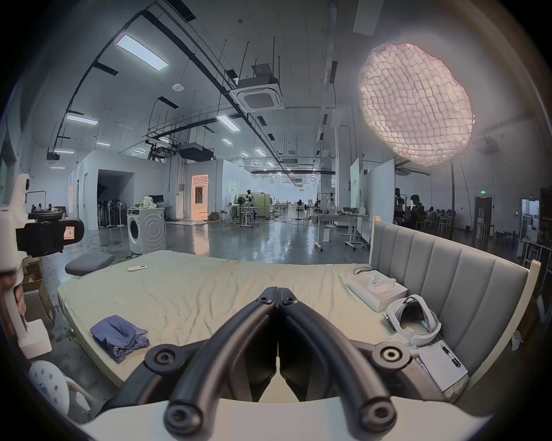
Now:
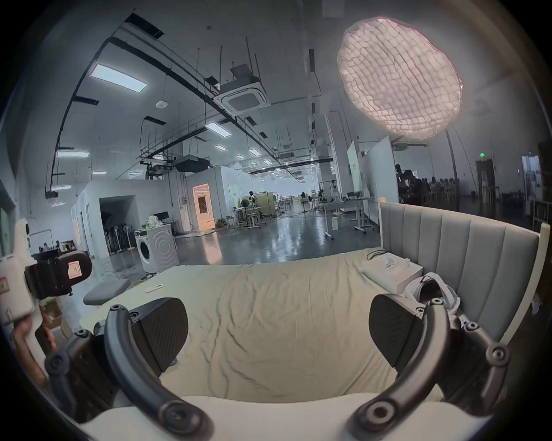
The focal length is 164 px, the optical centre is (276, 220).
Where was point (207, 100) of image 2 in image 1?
[223, 92]
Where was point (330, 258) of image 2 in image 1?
[317, 267]
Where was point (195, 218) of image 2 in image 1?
[189, 206]
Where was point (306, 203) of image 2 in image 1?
[301, 211]
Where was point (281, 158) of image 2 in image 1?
[284, 162]
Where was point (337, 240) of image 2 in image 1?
[325, 251]
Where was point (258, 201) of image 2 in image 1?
[254, 201]
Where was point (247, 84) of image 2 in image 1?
[266, 83]
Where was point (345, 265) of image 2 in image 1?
[331, 276]
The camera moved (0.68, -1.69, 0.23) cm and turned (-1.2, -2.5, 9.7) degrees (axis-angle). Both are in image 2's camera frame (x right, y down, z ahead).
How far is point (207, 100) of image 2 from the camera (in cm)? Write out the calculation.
Same point in image 1: (223, 92)
Lens distortion: too large to triangulate
Depth by eye ≈ 292.9 cm
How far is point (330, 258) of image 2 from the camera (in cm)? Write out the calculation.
Same point in image 1: (317, 267)
Lens distortion: small
With the camera's turn undone = (317, 267) rotated by (1.2, 2.5, -9.7) degrees = (332, 256)
Shift in x = 332 - 330 = 2 px, too small to triangulate
Depth by eye ≈ 115.0 cm
